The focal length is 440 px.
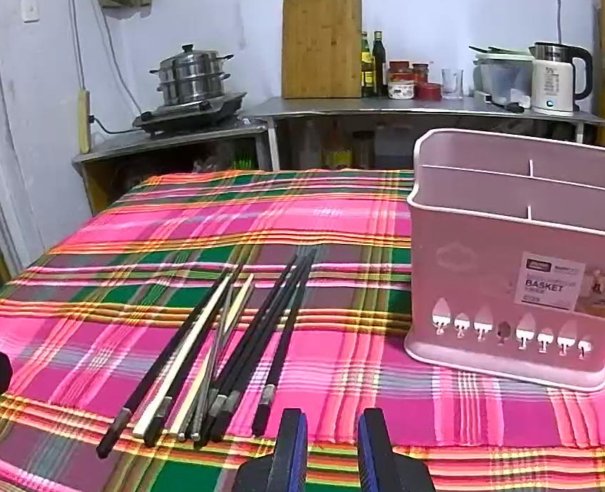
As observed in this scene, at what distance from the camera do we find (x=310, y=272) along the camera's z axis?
1.342ft

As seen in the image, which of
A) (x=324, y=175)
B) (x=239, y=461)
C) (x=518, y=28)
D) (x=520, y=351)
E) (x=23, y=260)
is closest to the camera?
(x=239, y=461)

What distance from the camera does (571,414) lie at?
21.6 cm

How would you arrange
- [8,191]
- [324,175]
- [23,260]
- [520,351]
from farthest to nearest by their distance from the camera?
[23,260] > [8,191] > [324,175] > [520,351]

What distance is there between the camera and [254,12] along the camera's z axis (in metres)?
1.623

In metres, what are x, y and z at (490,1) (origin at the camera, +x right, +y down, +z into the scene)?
(0.708, -0.996, 1.439)

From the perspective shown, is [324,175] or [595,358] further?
[324,175]

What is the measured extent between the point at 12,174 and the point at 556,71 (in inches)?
67.94

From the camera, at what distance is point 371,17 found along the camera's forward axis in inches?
61.41

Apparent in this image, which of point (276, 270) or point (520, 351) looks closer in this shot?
point (520, 351)

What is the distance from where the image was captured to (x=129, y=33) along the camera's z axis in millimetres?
1705

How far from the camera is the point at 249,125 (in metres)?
1.373

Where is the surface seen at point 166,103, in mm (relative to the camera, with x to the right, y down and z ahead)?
(-497, -533, 1519)

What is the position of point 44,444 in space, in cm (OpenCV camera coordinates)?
(-17.9, 12.6, 24.1)

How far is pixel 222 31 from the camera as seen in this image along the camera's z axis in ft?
5.478

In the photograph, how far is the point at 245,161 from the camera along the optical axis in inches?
57.52

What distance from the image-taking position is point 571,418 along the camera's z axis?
0.213 m

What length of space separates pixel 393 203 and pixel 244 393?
35.2 centimetres

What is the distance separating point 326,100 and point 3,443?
1.530 m

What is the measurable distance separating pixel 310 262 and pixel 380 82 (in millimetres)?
1383

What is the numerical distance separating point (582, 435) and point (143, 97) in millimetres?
1972

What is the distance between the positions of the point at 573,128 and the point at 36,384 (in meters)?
1.530

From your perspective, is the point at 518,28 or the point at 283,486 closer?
the point at 283,486
